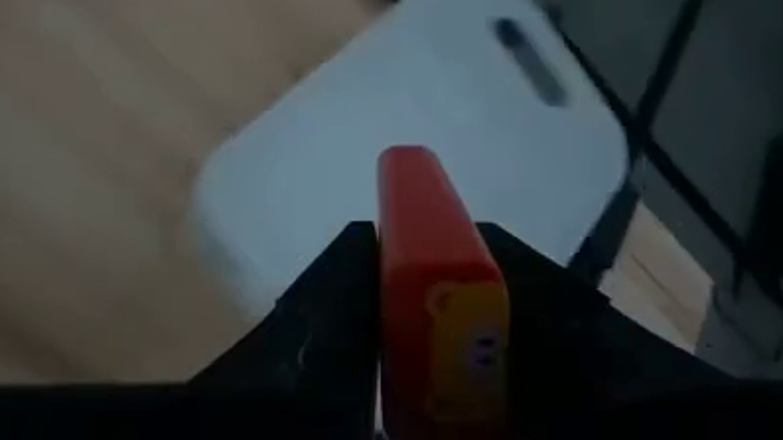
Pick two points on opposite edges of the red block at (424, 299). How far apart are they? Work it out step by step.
Physical size ≈ 1.5 cm
Edge pixels: (379, 301), (507, 297)
Apparent size = √((507 - 379)² + (301 - 297)²) = 128 px
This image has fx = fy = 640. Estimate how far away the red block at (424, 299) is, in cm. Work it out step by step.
Depth = focal length · physical size / apparent size = 640 · 1.5 / 128 = 7.5 cm
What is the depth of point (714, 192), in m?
1.907
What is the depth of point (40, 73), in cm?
27.2
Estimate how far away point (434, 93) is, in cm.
30.4
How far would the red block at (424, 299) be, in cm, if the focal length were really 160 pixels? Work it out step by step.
Depth = focal length · physical size / apparent size = 160 · 1.5 / 128 = 1.9 cm
